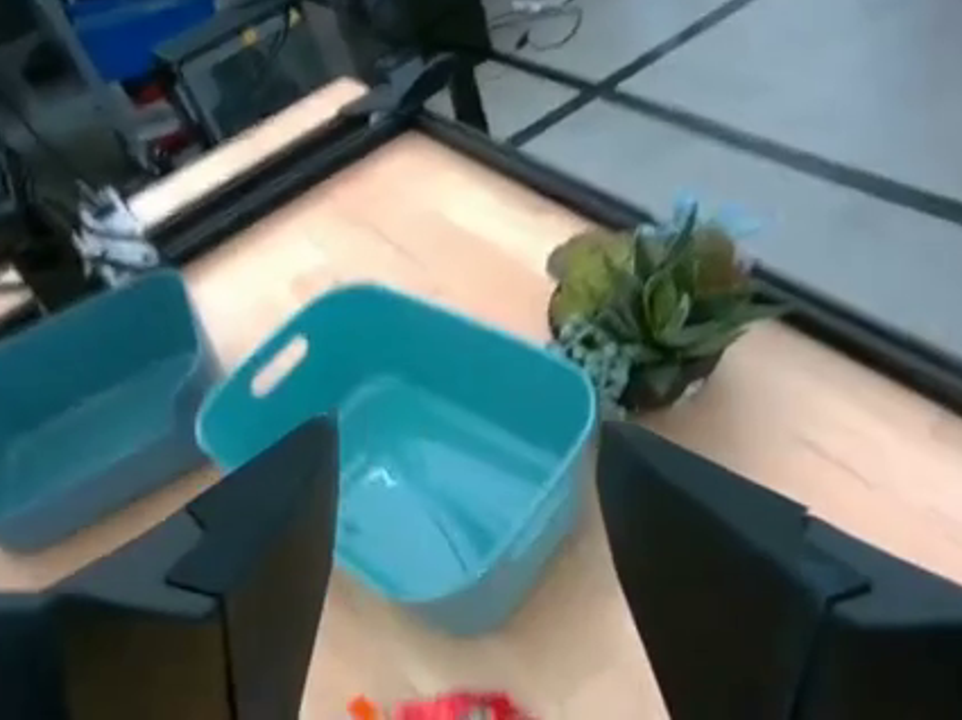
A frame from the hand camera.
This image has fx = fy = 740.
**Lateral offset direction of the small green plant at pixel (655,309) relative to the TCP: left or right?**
Right.

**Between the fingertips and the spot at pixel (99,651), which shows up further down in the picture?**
The spot at pixel (99,651).

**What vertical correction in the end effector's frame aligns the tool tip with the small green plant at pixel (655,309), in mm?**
Down by 70 mm.

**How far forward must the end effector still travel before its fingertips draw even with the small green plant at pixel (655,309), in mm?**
About 253 mm.

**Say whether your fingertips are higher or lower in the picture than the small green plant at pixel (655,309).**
Lower.

